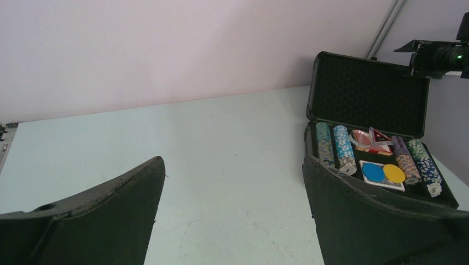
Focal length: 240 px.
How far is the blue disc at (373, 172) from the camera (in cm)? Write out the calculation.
Real size: about 5.2 cm
Opposite edges: (362, 169), (384, 176)
Size in pixels = sqrt((384 - 362)^2 + (176 - 169)^2) = 23 px
Depth = focal length * real size / size in pixels = 240 * 5.2 / 23 = 54.3 cm
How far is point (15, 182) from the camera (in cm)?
50.7
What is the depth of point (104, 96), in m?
0.657
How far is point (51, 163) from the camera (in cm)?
54.8
